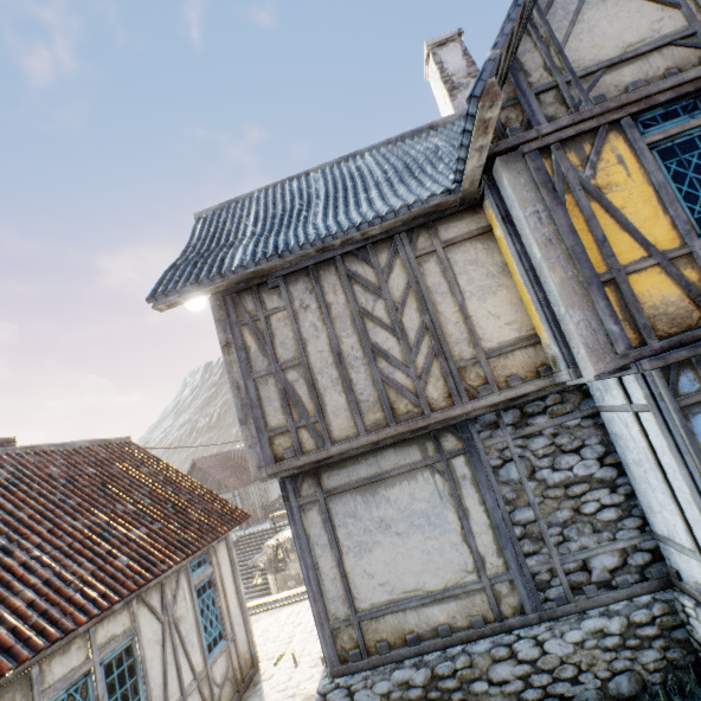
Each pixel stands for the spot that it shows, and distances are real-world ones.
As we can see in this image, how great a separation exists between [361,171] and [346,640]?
818 centimetres

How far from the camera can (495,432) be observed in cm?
572

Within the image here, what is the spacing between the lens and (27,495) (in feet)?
22.5

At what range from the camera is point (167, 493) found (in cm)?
921

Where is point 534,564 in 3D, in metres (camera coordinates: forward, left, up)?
(5.35, -2.62, -3.03)

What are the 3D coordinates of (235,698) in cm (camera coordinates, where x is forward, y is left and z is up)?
(743, 222, -669)

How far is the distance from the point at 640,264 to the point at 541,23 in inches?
140

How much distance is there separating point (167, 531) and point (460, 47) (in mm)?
12454

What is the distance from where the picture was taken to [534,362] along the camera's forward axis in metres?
5.23

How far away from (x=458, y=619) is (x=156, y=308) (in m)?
6.42

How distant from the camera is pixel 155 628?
6232mm

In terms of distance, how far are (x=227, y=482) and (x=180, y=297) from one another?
83.4 ft

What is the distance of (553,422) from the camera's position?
558 centimetres

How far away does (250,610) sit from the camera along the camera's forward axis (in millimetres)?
11922

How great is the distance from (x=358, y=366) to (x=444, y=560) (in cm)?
311

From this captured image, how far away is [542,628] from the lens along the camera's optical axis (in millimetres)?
5106

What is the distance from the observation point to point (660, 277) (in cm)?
432

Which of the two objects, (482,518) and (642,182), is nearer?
(642,182)

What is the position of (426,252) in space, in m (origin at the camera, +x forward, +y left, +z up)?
(5.70, -1.16, 1.49)
